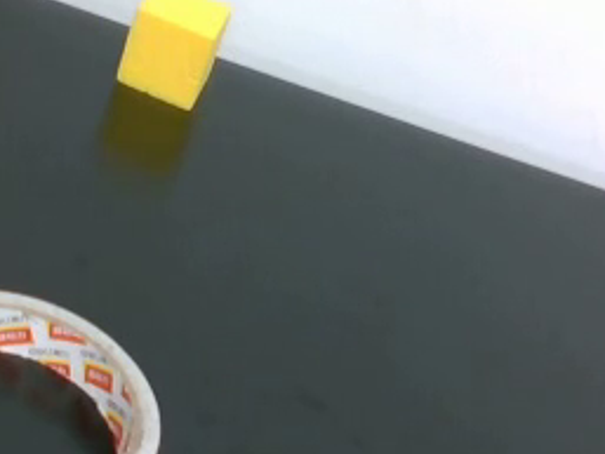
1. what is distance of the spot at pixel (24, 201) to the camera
53.3 centimetres
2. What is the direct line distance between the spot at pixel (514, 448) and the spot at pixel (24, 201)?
20.3 centimetres
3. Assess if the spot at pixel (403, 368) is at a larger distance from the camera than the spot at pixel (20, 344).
yes
